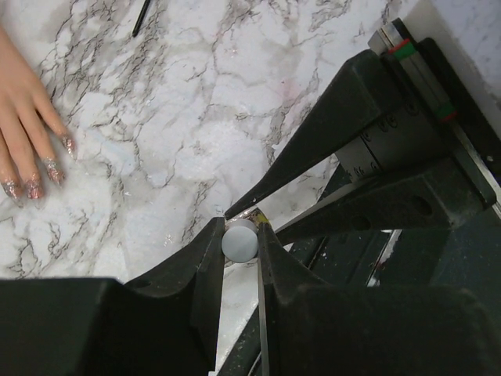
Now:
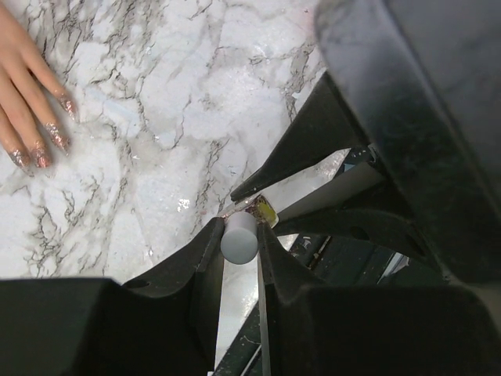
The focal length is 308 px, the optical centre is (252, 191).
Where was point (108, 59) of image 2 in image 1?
[111, 107]
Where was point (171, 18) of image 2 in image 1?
[170, 79]
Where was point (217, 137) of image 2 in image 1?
[205, 179]
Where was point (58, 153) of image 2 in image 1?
[51, 186]
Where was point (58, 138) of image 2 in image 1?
[55, 171]
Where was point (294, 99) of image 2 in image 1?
[273, 150]
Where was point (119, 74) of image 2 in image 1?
[119, 120]
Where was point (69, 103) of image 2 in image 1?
[70, 141]
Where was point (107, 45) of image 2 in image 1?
[111, 96]
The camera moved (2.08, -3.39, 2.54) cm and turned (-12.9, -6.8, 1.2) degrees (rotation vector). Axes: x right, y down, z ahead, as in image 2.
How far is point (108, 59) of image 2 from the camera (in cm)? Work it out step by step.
Match in image 1: (111, 107)
Lens distortion: small
Without the rotation = (111, 107) rotated by (12.9, 6.8, -1.2) degrees = (140, 35)
Disparity in x = 140 − 108 = 32 px
Pixels from centre = 140 − 252 = -112 px
Depth = (focal length × move right − pixels from centre × move ahead) ÷ disparity = (308 × 2.08 − (-112) × 2.54) ÷ 32 = (640.64 − (-284.48)) ÷ 32 = 925.12 ÷ 32 = 28.9 cm
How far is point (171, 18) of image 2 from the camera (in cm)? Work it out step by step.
Match in image 1: (170, 79)
Lens distortion: small
Without the rotation = (170, 79) rotated by (12.9, 6.8, -1.2) degrees = (198, -2)
Disparity in x = 198 − 171 = 27 px
Pixels from centre = 198 − 252 = -54 px
Depth = (focal length × move right − pixels from centre × move ahead) ÷ disparity = (308 × 2.08 − (-54) × 2.54) ÷ 27 = (640.64 − (-137.16)) ÷ 27 = 777.8 ÷ 27 = 28.8 cm
